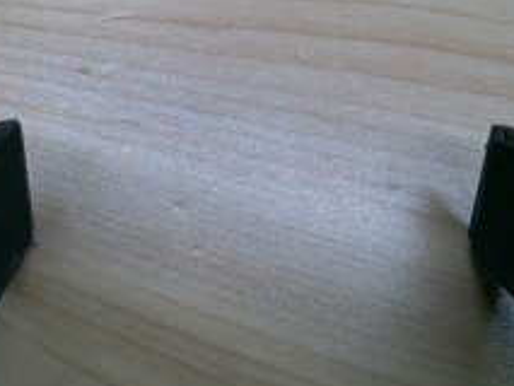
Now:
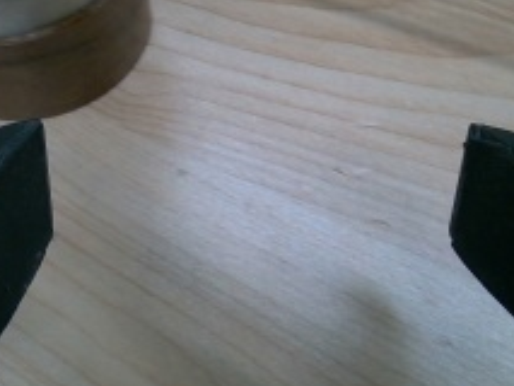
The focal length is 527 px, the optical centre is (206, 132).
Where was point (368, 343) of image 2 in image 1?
[105, 261]
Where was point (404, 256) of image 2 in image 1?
[153, 157]
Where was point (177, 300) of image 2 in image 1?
out of view
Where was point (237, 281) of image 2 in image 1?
out of view
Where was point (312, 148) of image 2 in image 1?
[55, 50]
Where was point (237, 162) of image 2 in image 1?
out of view
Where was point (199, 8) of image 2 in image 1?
out of view
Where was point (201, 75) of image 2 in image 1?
out of view
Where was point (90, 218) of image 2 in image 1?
out of view
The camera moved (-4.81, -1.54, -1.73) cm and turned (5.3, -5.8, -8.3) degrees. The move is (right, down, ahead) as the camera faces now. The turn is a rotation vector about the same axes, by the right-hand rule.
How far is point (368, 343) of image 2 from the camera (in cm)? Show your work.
In image 1: (105, 261)
Lens distortion: small
Without the rotation = (105, 261) rotated by (-5.3, 5.8, 8.3) degrees = (136, 299)
Parallax in x = 136 − 368 = -232 px
Pixels from centre = 136 − 206 = -70 px
Depth = (focal length × move right − pixels from centre × move ahead) ÷ parallax = (527 × (-4.81) − (-70) × (-1.73)) ÷ (-232) = (-2534.87 − 121.1) ÷ (-232) = -2655.97 ÷ (-232) = 11.4 cm
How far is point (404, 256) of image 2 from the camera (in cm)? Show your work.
In image 1: (153, 157)
Lens distortion: small
Without the rotation = (153, 157) rotated by (-5.3, 5.8, 8.3) degrees = (200, 202)
Parallax in x = 200 − 404 = -204 px
Pixels from centre = 200 − 206 = -6 px
Depth = (focal length × move right − pixels from centre × move ahead) ÷ parallax = (527 × (-4.81) − (-6) × (-1.73)) ÷ (-204) = (-2534.87 − 10.38) ÷ (-204) = -2545.25 ÷ (-204) = 12.5 cm
